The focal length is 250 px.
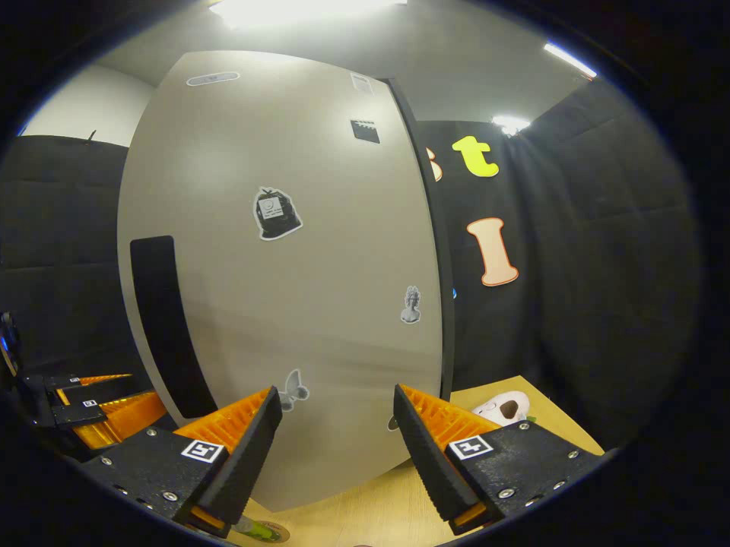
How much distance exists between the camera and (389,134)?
26.6 centimetres

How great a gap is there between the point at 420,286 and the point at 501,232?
29.99 inches

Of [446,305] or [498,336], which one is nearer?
[446,305]

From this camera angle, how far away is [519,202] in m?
0.840

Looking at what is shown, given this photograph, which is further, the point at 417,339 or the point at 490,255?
the point at 490,255

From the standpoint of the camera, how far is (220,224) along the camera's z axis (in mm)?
135

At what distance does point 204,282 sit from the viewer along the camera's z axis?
0.128m

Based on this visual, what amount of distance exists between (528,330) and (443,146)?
93.9 centimetres

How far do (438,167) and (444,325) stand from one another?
84.7 centimetres

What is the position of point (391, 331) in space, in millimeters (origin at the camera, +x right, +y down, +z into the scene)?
(29, 70, 250)

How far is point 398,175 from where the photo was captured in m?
0.269

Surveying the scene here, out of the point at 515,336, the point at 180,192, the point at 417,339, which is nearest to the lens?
the point at 180,192

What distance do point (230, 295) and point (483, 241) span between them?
904mm

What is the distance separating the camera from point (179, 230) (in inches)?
4.50

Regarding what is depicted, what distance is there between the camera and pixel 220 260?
135 mm

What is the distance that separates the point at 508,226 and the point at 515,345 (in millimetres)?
528

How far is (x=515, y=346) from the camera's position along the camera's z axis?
0.780 metres

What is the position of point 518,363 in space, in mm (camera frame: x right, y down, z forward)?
(638, 398, 772)

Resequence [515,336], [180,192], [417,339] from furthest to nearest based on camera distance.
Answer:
[515,336] > [417,339] > [180,192]

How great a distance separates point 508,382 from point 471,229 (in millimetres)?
657

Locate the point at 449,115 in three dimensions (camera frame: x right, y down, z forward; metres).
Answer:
(0.468, -0.915, 0.932)

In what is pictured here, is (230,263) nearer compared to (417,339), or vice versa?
(230,263)

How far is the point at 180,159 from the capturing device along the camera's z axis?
0.109 metres
